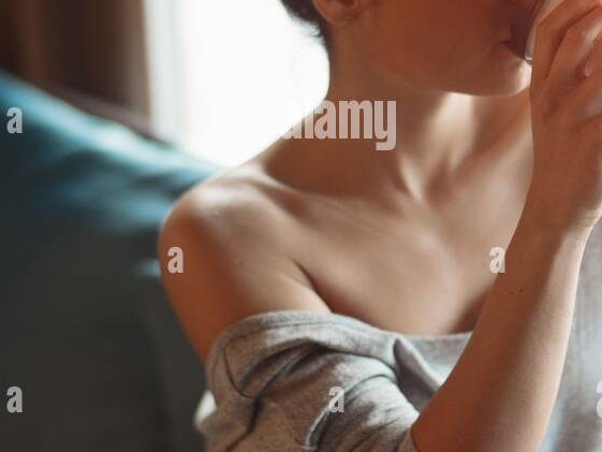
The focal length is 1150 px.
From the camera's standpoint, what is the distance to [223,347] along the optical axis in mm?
692

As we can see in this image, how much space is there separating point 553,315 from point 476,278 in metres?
0.09

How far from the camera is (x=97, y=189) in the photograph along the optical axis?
1.13 m

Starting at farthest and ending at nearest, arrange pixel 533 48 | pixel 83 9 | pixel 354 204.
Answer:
pixel 83 9 > pixel 354 204 > pixel 533 48

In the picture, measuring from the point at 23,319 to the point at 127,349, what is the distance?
0.34 ft

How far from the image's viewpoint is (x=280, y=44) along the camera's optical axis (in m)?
0.73

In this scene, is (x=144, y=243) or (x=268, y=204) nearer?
(x=268, y=204)

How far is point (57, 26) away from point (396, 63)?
19.5 inches

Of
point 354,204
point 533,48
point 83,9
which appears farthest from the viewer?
point 83,9

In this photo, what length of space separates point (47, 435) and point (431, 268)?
0.56m

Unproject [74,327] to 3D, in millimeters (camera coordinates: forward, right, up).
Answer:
(1101, -213, -96)

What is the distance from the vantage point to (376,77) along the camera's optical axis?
67 cm

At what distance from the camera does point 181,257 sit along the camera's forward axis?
72cm

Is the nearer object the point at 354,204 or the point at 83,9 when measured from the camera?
the point at 354,204

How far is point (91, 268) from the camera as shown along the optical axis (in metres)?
1.10

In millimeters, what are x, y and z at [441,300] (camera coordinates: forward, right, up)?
(698, 85, -45)

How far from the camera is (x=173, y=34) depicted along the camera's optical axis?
3.10 feet

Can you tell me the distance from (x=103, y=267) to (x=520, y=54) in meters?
0.58

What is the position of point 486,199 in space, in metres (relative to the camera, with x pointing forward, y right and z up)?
(0.68, 0.11, 0.02)

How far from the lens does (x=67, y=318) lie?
43.5 inches

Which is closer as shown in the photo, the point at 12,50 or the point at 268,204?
the point at 268,204

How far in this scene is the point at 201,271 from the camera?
2.32 feet

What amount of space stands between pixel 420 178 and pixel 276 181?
9 centimetres
